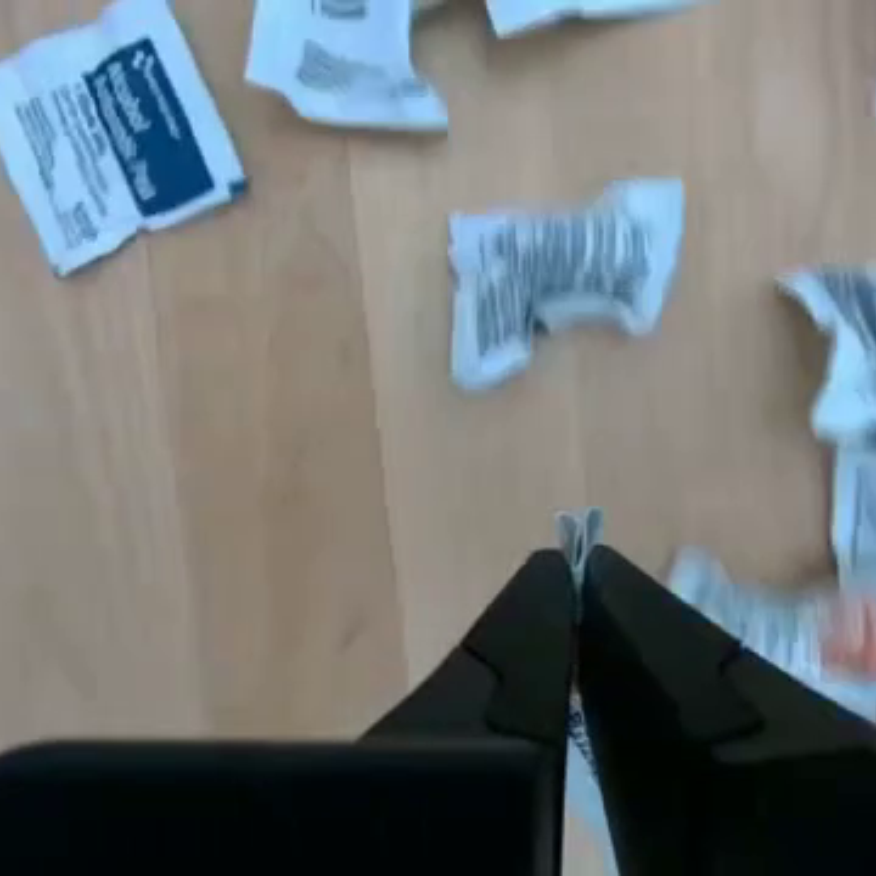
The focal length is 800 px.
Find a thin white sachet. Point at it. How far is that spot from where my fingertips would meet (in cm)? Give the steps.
Where the fingertips would meet: at (565, 577), depth: about 10.9 cm
Thin white sachet: at (93, 100), depth: about 17.3 cm
Forward = object depth - fingertip depth = 17.3 - 10.9 = 6.4 cm
Right of the fingertips: about -9.8 cm
Down from the fingertips: about -9.4 cm
Distance = sqrt(forward^2 + right^2 + down^2) = sqrt(6.4^2 + (-9.8)^2 + (-9.4)^2) = 15.0 cm
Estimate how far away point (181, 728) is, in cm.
18.2
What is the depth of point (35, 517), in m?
0.179
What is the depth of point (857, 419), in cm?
17.1
